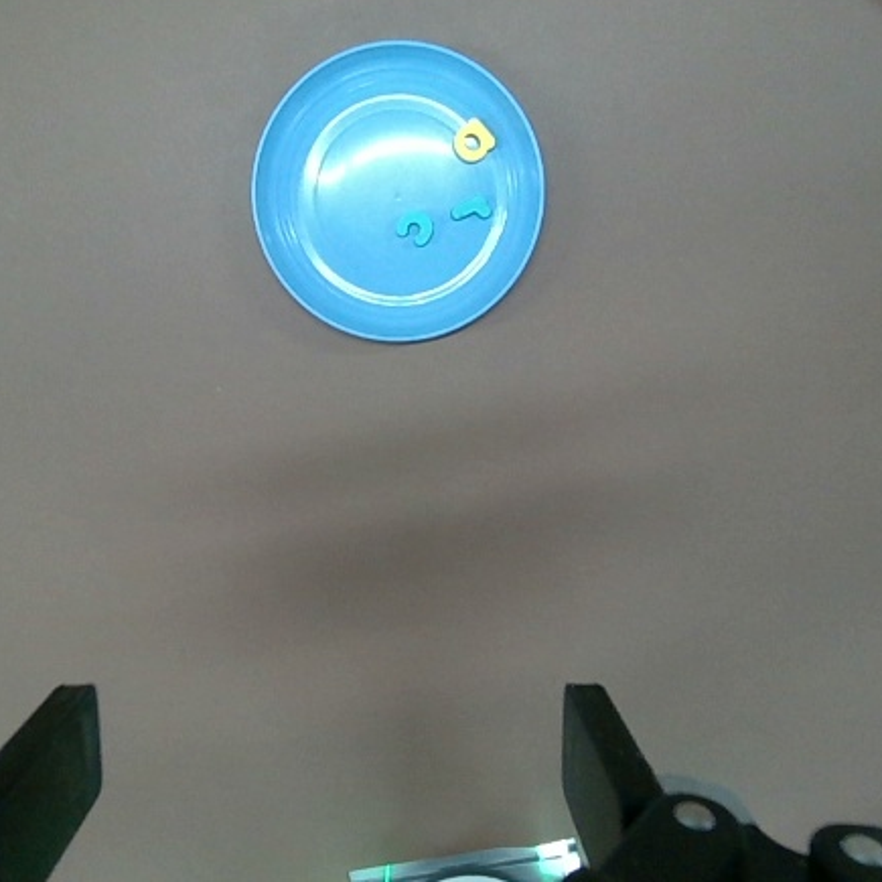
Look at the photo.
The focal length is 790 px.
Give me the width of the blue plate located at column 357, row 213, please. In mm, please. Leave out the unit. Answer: 197
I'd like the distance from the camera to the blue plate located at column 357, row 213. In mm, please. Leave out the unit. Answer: 548
